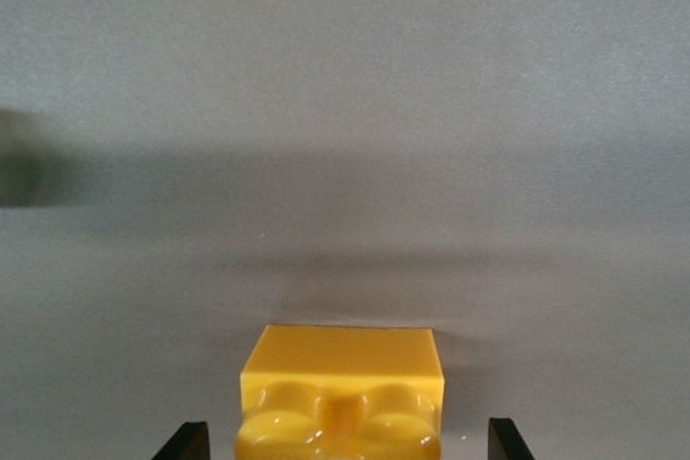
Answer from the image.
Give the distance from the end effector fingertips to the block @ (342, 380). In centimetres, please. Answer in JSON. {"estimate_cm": 2.6}
